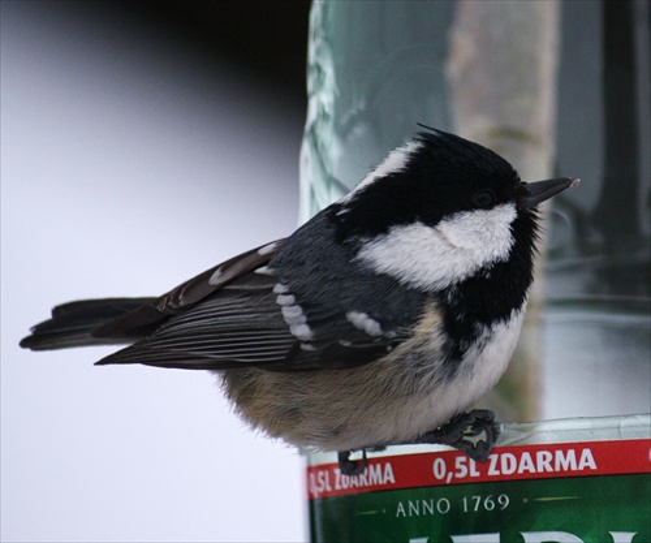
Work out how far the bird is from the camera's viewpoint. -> 37.0 centimetres, roughly.
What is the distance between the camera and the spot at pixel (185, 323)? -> Estimated at 37.9 centimetres.
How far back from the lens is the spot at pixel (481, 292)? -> It's 36.1 centimetres away.
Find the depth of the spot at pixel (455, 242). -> Depth: 36.1 centimetres.
